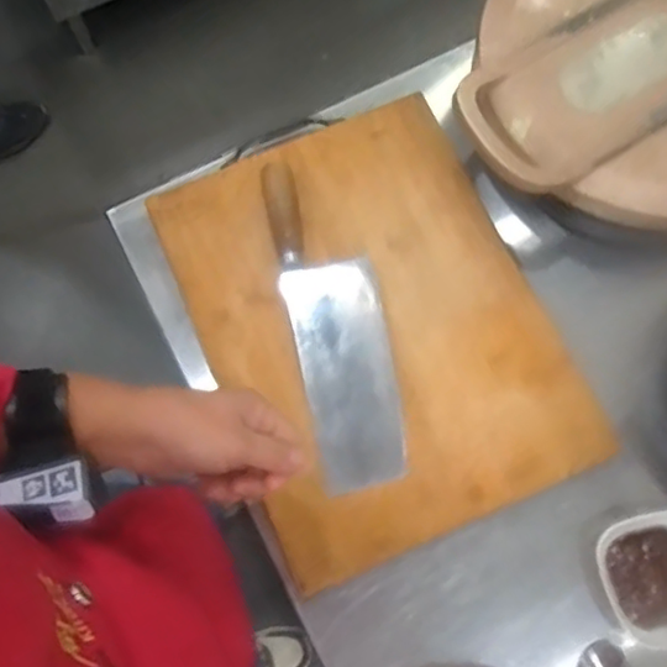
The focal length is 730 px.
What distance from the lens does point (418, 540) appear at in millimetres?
627

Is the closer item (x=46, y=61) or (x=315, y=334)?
(x=315, y=334)

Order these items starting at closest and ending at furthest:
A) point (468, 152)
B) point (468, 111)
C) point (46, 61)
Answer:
point (468, 111) → point (468, 152) → point (46, 61)

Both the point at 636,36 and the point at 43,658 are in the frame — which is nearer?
the point at 43,658

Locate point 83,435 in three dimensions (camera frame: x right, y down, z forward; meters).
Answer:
(-0.151, 0.061, 0.440)

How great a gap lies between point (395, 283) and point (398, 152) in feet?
0.474

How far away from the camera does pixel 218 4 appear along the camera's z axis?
1819 mm

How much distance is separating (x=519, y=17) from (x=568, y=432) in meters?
0.381

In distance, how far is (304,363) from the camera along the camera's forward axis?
2.170 feet

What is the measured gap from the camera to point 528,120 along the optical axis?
0.661m

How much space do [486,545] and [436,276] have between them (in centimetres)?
24.0

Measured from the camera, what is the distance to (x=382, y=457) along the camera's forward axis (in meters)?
0.638

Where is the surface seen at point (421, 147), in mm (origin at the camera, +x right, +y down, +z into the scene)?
(88, -185, 732)

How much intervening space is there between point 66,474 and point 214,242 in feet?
1.115

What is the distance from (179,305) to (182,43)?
136.2 cm

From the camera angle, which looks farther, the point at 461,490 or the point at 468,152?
the point at 468,152

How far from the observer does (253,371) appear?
2.186 ft

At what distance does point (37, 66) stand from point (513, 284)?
150.2cm

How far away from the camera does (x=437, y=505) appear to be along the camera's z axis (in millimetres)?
626

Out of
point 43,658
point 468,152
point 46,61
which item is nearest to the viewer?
point 43,658

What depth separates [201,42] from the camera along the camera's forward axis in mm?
1847

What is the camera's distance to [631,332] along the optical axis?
2.628ft

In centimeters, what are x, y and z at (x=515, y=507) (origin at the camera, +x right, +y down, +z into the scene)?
(15.8, 15.1, 63.9)
